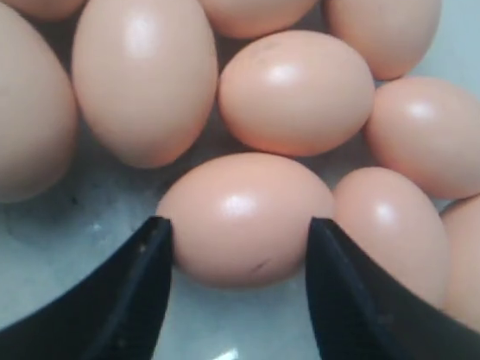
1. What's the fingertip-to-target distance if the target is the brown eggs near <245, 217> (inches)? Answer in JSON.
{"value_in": 0.5}
